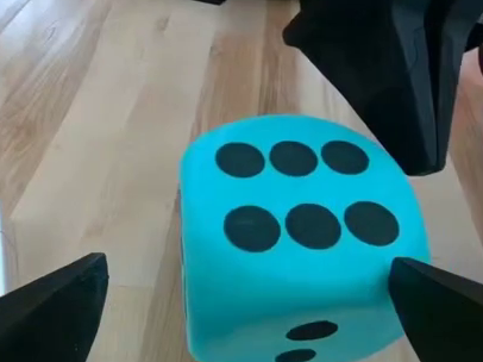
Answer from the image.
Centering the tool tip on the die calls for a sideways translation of 1.5 cm to the right.
